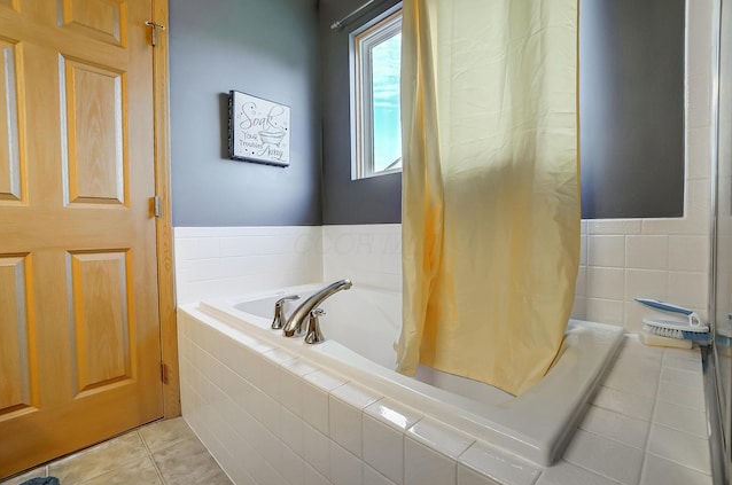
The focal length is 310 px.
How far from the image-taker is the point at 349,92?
198 centimetres

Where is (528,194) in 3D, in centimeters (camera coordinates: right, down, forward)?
(46, -14, 88)

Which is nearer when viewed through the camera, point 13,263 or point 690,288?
point 690,288

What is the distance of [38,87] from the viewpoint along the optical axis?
1.17 meters

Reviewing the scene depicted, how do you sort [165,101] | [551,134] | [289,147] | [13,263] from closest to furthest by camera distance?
[551,134] → [13,263] → [165,101] → [289,147]

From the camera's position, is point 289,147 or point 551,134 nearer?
point 551,134

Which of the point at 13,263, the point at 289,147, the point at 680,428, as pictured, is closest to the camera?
the point at 680,428

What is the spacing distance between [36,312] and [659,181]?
2.23 metres

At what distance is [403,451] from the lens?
0.54 m

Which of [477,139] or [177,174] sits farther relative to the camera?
[177,174]

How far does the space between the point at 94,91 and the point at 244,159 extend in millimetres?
661

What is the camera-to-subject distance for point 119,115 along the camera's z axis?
4.46ft

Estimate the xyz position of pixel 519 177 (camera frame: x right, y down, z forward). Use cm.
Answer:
(44, -19, 90)

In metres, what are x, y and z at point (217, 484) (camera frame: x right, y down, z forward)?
(-0.52, 0.86, 1.10)

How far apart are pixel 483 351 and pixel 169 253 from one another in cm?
144

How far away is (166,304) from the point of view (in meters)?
1.49

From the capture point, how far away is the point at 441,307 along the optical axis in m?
1.04

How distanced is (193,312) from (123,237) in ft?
1.44

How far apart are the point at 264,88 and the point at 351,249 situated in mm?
1078

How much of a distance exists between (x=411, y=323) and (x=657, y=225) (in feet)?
2.77

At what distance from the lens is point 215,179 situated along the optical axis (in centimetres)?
166

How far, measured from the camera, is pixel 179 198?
5.05ft

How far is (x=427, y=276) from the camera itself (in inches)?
39.8
